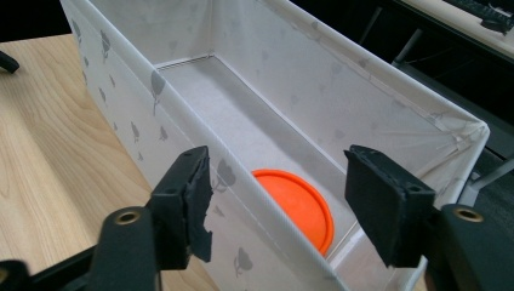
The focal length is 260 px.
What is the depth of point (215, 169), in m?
0.183
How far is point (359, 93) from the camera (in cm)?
38.2
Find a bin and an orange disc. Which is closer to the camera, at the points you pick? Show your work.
Bin: at (183, 109), depth ≈ 19.3 cm
Orange disc: at (297, 201), depth ≈ 36.6 cm
Comparison: 19.3 < 36.6
Answer: bin
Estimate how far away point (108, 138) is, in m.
0.386
